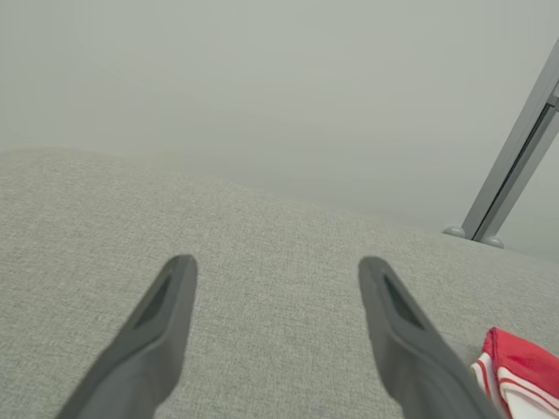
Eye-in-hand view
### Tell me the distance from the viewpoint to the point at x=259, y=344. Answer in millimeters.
264 mm

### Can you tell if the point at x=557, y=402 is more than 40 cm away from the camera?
Nope

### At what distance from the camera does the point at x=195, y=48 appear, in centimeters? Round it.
71 cm

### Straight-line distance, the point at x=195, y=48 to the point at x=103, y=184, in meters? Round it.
0.37 m

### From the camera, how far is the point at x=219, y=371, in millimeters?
241 mm

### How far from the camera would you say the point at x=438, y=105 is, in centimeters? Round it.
68 cm

